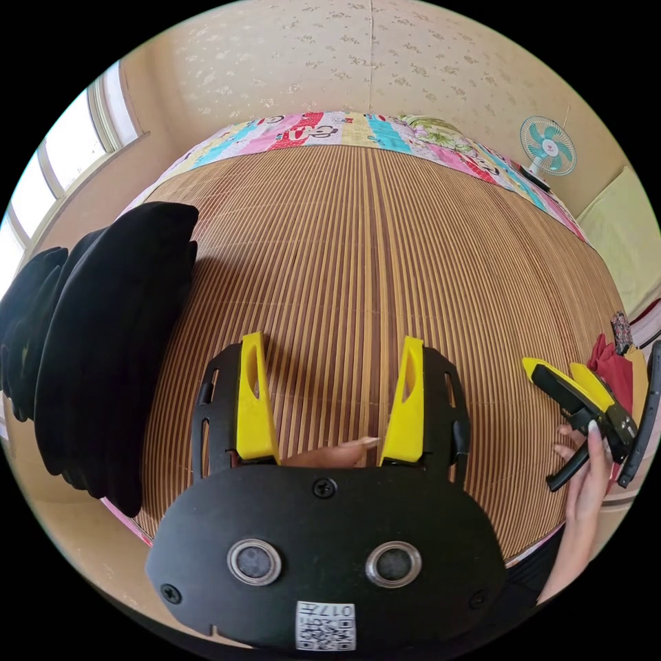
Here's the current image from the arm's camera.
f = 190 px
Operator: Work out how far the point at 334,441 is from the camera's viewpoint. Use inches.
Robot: About 5.0 in.
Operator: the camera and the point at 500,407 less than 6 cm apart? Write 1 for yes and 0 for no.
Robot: 0
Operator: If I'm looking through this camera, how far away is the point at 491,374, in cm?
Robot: About 14.1 cm from the camera.
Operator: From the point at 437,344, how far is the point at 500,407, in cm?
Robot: About 8.9 cm, straight-line.
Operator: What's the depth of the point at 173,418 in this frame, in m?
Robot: Its depth is about 0.130 m.
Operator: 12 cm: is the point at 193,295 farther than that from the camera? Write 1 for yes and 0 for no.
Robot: 1
